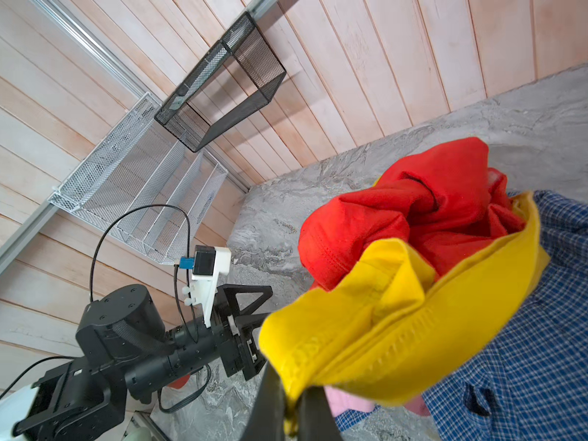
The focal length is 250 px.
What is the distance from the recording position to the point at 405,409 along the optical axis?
0.313 metres

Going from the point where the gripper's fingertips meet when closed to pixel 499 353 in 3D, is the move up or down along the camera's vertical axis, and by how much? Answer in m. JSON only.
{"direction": "down", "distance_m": 0.065}

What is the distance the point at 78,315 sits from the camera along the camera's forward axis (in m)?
0.601

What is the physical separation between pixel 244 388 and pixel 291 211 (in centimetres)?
40.6

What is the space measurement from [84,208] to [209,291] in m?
0.493

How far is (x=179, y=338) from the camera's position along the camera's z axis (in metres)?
0.303

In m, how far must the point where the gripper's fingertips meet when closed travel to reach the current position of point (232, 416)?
0.485

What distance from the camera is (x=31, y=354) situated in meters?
0.535

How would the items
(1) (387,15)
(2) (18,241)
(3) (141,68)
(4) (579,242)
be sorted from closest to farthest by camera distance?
(4) (579,242)
(1) (387,15)
(2) (18,241)
(3) (141,68)

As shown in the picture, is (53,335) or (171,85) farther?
(171,85)

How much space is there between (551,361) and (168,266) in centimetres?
82.9

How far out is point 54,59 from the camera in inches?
24.08

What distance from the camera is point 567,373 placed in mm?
204

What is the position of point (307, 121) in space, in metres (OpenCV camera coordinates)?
(0.034, -0.259, 0.683)

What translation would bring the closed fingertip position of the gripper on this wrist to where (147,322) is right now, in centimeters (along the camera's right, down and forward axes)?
(-15.7, 5.4, 17.2)

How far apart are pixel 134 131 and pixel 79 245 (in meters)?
0.312

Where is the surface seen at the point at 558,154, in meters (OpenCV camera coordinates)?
(0.376, -0.088, 0.359)

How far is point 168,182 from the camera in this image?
73.8cm

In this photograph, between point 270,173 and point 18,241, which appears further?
point 270,173

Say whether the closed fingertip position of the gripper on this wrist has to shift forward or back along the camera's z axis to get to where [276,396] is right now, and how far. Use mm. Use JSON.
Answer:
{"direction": "back", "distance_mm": 28}

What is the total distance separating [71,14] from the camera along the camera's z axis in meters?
0.616

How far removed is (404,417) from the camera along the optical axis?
310 mm

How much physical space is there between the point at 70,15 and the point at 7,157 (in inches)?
14.86

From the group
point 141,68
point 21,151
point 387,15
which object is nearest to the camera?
point 387,15

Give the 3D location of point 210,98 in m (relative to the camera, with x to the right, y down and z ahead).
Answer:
(-0.249, -0.340, 0.723)

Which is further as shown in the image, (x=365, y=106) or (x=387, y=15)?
(x=365, y=106)

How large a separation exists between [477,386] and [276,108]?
661mm
